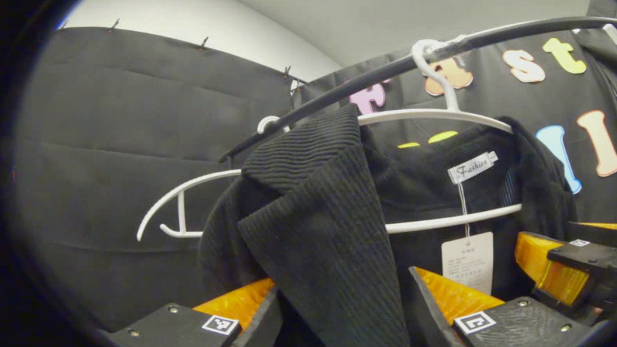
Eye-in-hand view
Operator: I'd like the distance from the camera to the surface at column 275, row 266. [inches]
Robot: 4.4 inches.
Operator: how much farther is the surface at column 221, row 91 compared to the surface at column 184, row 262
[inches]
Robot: 10.4 inches.
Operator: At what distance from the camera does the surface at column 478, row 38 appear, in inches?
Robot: 5.2 inches.
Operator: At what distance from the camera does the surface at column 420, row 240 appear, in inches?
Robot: 6.3 inches.
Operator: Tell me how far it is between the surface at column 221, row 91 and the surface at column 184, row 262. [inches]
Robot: 36.3 inches.
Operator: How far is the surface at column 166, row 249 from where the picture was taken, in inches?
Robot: 29.0 inches.
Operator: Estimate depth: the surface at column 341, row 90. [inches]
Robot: 9.9 inches.
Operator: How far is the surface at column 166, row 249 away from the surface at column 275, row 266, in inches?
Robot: 35.1 inches.
